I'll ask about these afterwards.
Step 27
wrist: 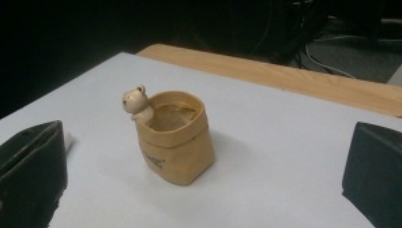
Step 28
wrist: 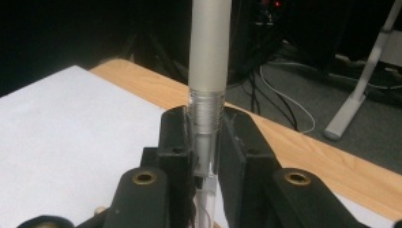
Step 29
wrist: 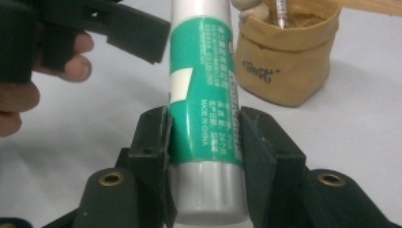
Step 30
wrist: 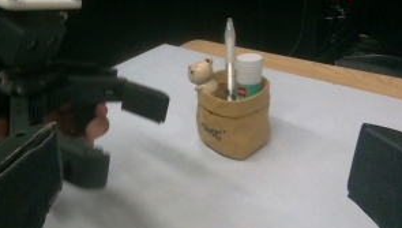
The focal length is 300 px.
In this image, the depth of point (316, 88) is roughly 44.3 centimeters.
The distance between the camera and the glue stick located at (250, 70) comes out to 29.7 centimeters.
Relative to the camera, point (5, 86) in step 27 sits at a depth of 93.8 centimeters.
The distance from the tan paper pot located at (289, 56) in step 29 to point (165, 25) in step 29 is 11.5 centimeters.
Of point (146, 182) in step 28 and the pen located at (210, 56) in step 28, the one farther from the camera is the pen located at (210, 56) in step 28.
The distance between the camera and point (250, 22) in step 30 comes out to 162.5 centimeters.
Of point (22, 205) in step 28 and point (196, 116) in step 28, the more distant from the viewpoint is point (22, 205) in step 28.
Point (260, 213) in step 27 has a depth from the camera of 27.8 centimeters.
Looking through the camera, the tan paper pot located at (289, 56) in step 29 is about 23.7 centimeters away.
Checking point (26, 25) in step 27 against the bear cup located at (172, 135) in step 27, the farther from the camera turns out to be point (26, 25) in step 27.
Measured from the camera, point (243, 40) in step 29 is 26.1 centimeters away.
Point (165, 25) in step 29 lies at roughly 16.3 centimeters from the camera.
